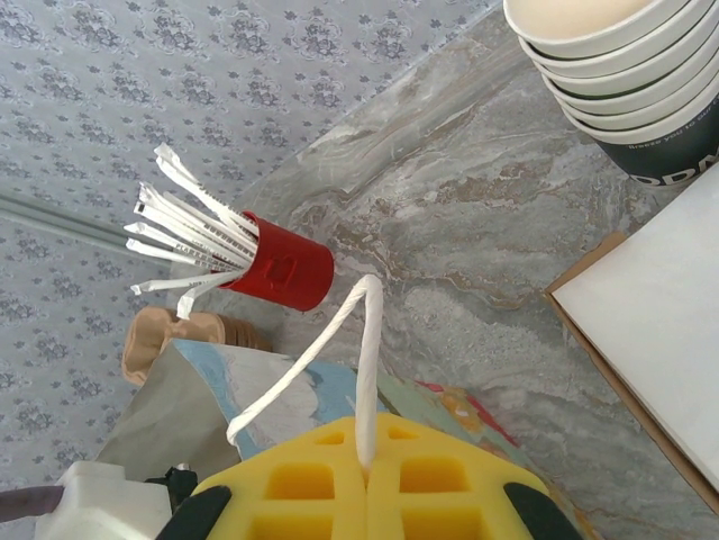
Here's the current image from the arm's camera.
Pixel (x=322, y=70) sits 579 millimetres from the camera.
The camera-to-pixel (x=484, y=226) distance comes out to 420 millimetres.
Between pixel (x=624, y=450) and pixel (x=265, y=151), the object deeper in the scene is pixel (x=265, y=151).
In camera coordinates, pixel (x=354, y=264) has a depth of 530 millimetres.
